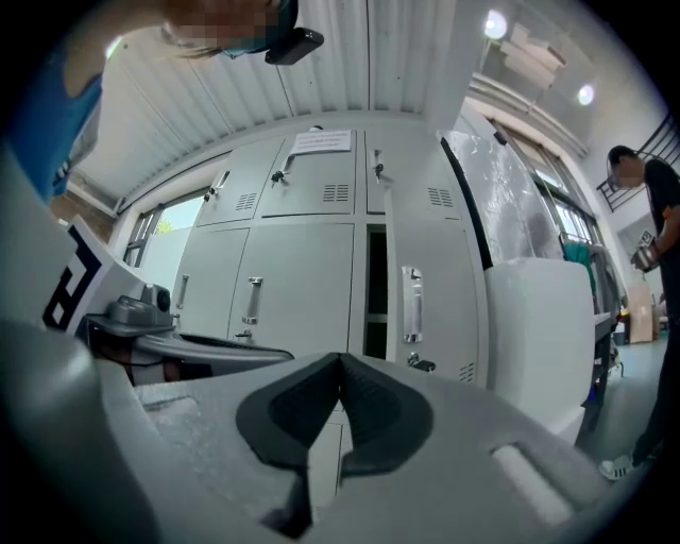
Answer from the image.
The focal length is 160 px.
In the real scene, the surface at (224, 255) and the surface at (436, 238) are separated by 533 millimetres, point to point.
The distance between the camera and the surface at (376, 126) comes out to 518 millimetres.
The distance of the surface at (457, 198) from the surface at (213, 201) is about 832 millimetres.
